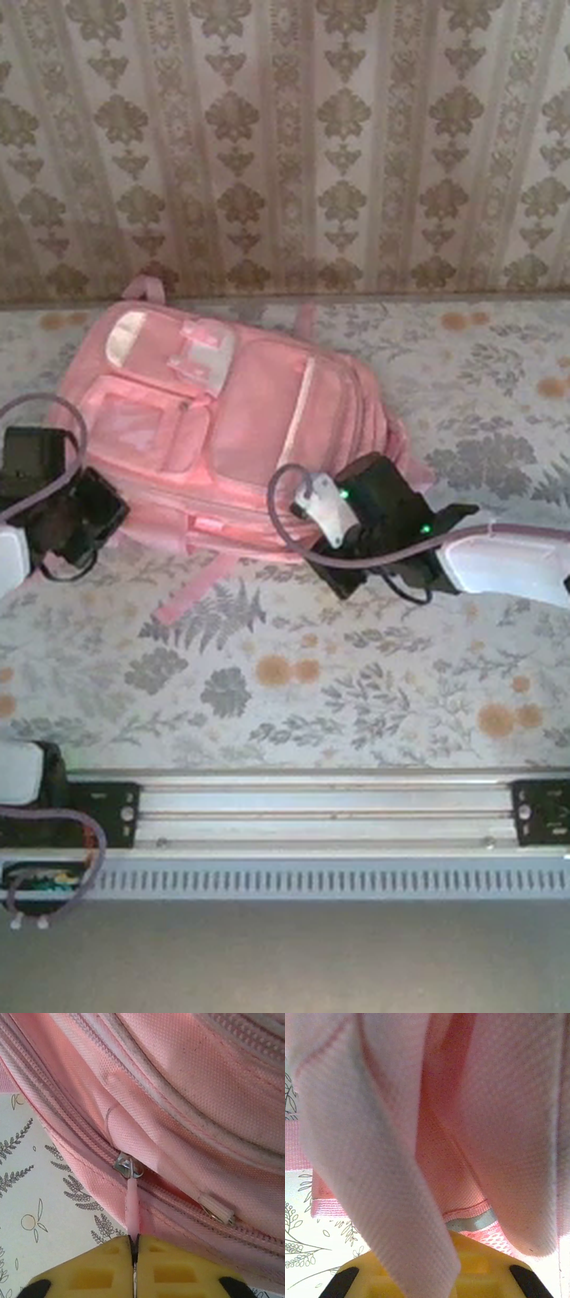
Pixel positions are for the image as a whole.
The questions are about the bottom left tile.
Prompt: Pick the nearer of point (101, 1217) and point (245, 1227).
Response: Point (245, 1227).

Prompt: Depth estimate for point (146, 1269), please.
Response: 6.8 centimetres.

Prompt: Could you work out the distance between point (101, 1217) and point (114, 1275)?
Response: 6.9 centimetres.

